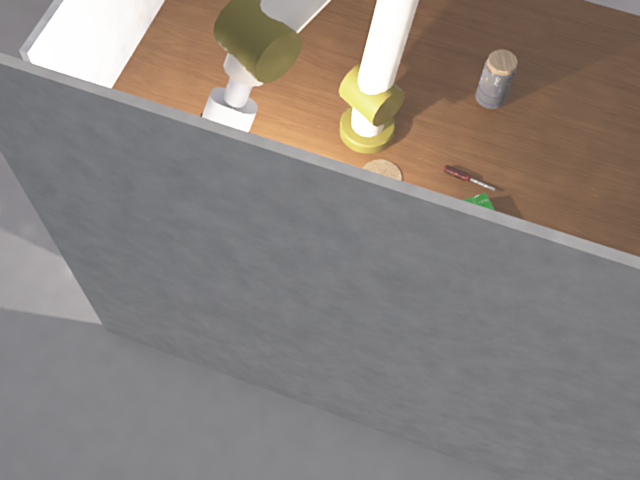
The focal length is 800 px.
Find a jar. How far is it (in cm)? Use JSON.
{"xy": [496, 79], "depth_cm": 189.6}
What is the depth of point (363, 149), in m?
1.912
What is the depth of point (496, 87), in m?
1.920
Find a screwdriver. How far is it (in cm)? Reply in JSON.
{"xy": [463, 176], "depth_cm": 188.9}
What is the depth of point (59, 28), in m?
1.680
